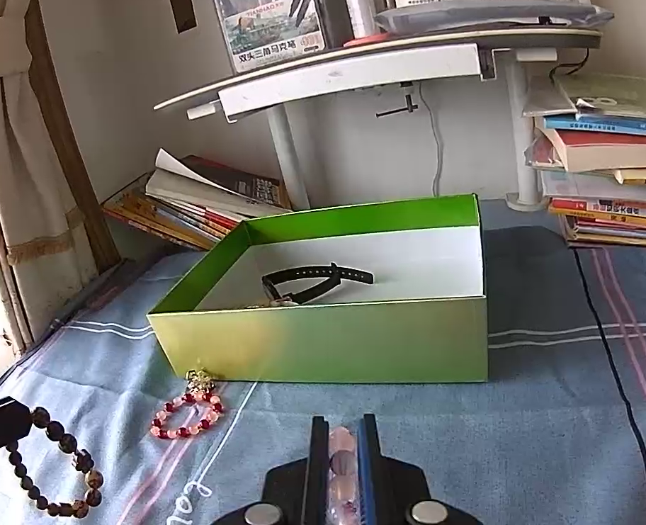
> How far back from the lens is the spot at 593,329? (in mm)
I'd say 307 millimeters.
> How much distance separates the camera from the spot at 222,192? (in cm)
Around 62.5 centimeters.
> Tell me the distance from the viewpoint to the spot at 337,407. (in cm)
Roughly 30.7 centimeters.
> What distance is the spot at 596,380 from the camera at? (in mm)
That's 260 millimeters.
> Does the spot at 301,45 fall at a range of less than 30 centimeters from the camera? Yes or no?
No.
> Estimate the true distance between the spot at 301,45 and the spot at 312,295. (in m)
Looks like 0.303 meters.
